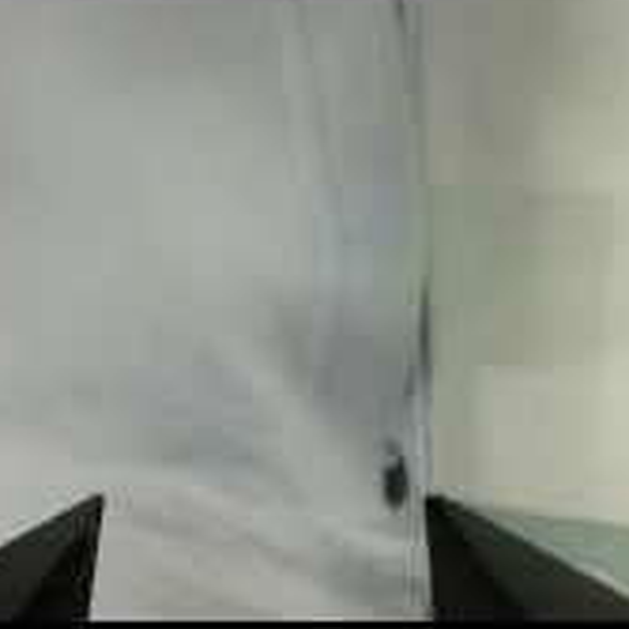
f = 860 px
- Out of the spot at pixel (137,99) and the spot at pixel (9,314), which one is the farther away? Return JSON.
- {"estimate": "spot at pixel (9,314)"}
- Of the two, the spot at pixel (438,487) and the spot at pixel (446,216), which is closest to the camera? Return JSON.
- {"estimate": "spot at pixel (446,216)"}
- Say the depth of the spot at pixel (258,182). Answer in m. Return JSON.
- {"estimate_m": 0.180}
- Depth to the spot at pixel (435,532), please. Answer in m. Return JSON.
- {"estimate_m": 0.188}
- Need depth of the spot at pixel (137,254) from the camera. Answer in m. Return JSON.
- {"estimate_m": 0.201}
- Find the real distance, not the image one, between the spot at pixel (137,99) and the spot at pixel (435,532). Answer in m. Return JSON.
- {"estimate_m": 0.111}
